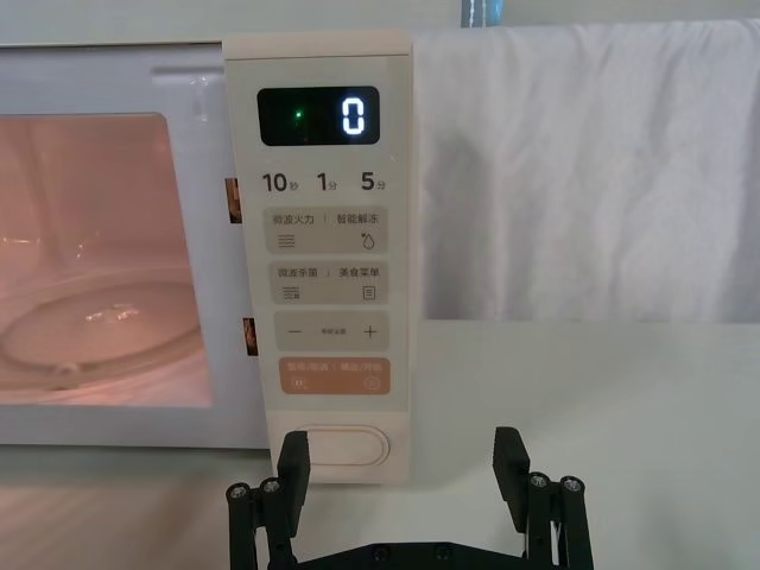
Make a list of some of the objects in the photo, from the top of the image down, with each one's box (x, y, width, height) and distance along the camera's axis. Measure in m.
1. white cloth: [414, 21, 346, 301]; 0.524 m
2. glass turntable plate: [0, 268, 202, 123]; 0.382 m

